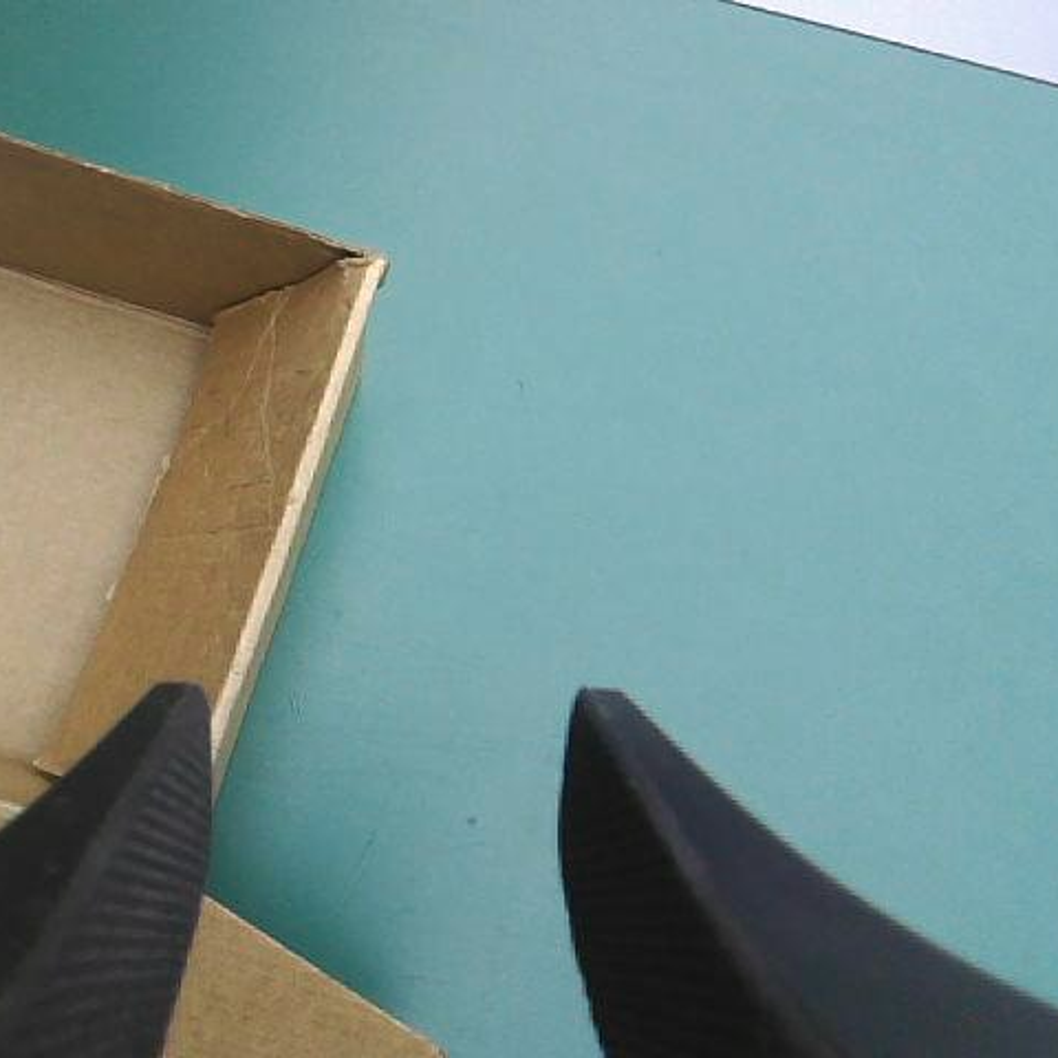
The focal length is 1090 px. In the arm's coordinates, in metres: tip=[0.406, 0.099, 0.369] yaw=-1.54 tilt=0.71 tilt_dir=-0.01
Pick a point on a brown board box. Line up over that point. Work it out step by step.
Brown board box: pixel (14, 395)
Going straight down, the gripper lands at: (341, 834)
Error right in the image ≈ -0.132 m
Error up in the image ≈ 0.159 m
Image right, in the arm's axes = (cos(yaw), sin(yaw)) = (cos(-1.54), sin(-1.54)) = (0.031, -1.000)
Image up, in the arm's axes = (-sin(yaw), cos(yaw)) = (1.000, 0.031)
Move = error right × image right + error up × image up = -0.132 × (0.031, -1.000) + 0.159 × (1.000, 0.031) = (0.155, 0.137) m
Goal = tip + move = (0.406, 0.099) + (0.155, 0.137) = (0.561, 0.236) m
Length of the move = √(0.155² + 0.137²) = 0.207 m
Lined up before moving (within 0.02 m)? 0.207 ≥ 0.02, so no
